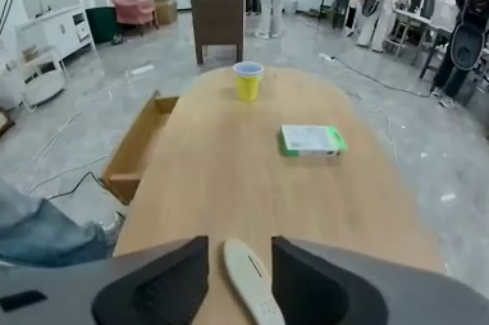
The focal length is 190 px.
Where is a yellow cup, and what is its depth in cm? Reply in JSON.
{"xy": [248, 71], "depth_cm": 47.0}
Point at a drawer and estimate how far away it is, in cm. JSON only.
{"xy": [132, 158], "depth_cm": 46.8}
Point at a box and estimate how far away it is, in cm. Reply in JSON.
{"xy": [297, 140], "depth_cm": 35.4}
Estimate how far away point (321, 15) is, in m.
4.983
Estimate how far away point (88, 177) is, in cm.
85.2
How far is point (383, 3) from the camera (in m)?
2.131
